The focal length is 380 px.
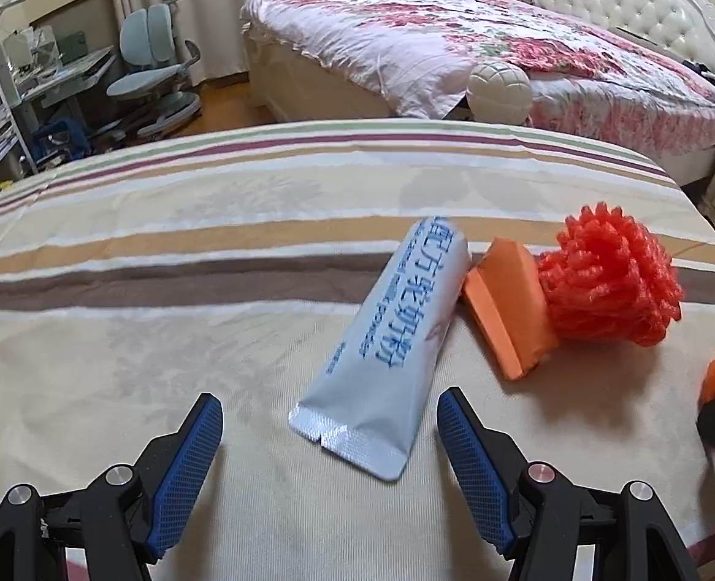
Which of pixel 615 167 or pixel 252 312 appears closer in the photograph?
pixel 252 312

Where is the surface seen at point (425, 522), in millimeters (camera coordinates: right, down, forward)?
(22, 71, 99)

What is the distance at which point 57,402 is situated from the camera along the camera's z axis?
0.400ft

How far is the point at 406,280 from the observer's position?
13.5cm

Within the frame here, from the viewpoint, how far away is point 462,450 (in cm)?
9.3

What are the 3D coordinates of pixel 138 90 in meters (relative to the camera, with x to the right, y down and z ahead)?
(-1.116, -1.064, 1.519)

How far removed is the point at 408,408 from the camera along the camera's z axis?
0.118m

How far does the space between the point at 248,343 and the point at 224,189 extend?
0.123 meters

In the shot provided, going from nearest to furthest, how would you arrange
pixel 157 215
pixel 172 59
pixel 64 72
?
pixel 157 215
pixel 64 72
pixel 172 59

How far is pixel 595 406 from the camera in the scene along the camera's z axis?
12.1cm

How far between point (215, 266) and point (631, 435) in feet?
0.662

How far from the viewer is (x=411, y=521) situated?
99 mm

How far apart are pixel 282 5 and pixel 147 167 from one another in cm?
124.5

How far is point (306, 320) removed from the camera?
15.2 cm

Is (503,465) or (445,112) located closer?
(503,465)

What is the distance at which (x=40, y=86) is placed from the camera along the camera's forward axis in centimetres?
112.2

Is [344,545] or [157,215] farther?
[157,215]

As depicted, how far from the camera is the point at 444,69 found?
1.526ft

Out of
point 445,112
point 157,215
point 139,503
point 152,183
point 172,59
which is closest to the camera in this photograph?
point 139,503

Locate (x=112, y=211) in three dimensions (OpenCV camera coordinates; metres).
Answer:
(-0.168, -0.056, 0.217)

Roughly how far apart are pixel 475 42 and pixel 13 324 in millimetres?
702

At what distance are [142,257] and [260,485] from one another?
0.141 meters

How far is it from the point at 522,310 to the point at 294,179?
6.19 inches
